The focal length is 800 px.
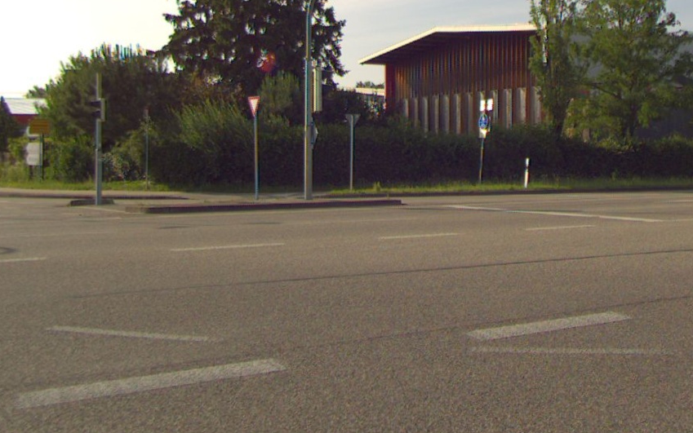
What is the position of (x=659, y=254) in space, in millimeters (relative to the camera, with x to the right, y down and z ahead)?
(3614, 420, 9181)

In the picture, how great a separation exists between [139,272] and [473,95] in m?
55.1

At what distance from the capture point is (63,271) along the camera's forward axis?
8156 millimetres

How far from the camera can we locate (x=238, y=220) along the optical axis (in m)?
14.5

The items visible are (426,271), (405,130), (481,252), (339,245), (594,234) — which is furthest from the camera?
(405,130)

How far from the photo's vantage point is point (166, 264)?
8.58 m

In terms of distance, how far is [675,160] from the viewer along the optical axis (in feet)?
136

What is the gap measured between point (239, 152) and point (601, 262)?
81.2 feet

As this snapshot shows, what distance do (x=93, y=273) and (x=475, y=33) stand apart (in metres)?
55.4

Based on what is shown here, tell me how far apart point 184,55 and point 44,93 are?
851cm

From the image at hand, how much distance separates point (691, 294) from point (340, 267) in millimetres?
3329

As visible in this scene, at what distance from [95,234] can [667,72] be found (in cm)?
3929

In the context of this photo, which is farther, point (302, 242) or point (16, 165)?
point (16, 165)

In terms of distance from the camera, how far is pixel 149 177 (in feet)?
109

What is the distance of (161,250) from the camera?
9893 millimetres

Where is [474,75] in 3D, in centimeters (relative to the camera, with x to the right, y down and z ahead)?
(985, -1041, 6063)

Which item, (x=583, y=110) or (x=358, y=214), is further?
(x=583, y=110)

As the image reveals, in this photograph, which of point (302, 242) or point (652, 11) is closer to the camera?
point (302, 242)

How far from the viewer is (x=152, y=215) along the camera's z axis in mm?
16066

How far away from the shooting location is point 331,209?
57.9 feet

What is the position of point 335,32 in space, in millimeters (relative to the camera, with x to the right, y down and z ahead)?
(-570, -9645, 43242)

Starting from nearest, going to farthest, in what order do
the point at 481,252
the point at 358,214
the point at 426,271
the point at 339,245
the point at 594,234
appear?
the point at 426,271 → the point at 481,252 → the point at 339,245 → the point at 594,234 → the point at 358,214

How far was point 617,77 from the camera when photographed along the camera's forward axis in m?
40.6
